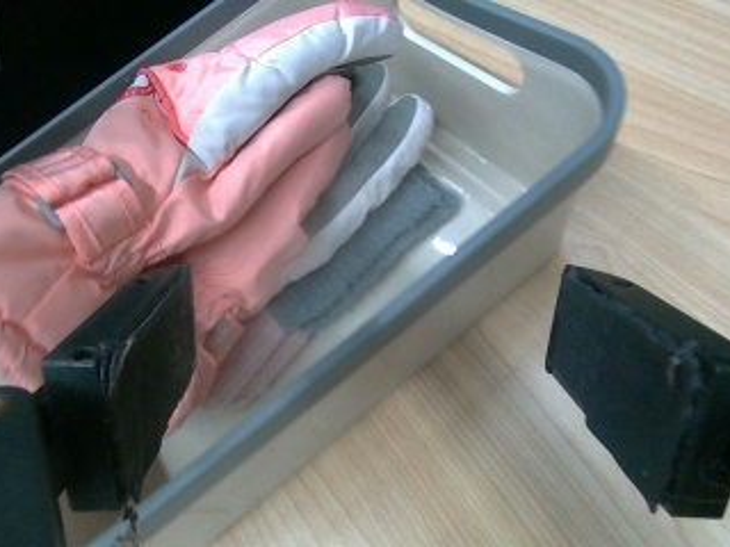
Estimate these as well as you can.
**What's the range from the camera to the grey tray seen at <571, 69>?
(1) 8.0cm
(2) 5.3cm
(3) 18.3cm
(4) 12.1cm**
(3) 18.3cm

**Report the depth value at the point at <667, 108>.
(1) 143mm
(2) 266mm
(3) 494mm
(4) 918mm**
(2) 266mm

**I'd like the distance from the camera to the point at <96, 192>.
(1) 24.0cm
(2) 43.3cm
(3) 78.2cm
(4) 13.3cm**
(4) 13.3cm

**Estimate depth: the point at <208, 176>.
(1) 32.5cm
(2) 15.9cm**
(2) 15.9cm

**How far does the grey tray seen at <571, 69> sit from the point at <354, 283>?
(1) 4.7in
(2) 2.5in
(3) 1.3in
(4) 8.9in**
(1) 4.7in

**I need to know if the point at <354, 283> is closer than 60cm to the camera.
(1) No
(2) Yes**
(2) Yes

